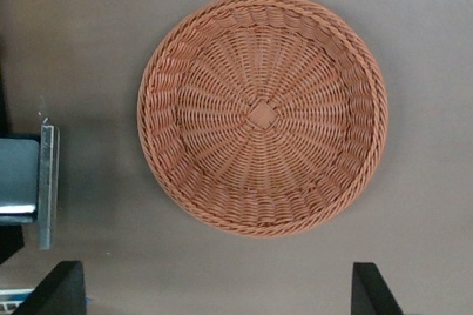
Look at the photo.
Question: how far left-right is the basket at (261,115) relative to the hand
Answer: right: 0.8 in

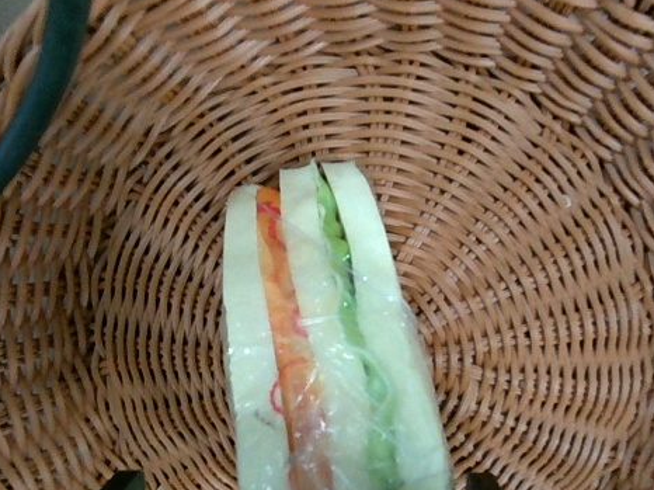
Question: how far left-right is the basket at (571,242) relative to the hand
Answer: right: 3.6 in

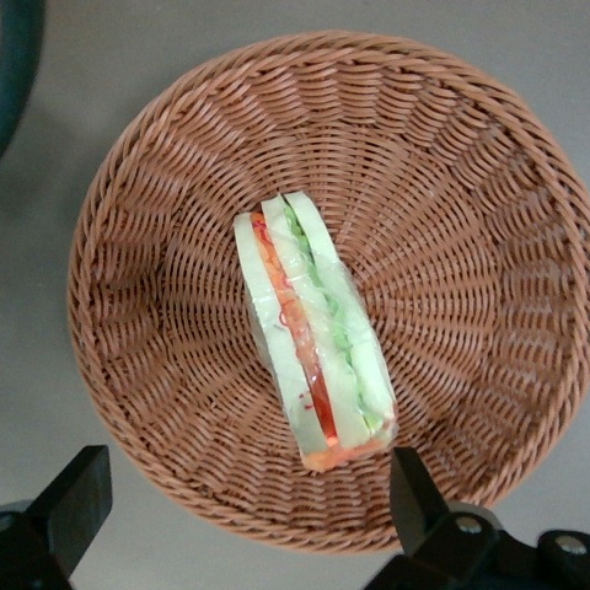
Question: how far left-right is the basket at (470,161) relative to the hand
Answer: right: 4.5 in

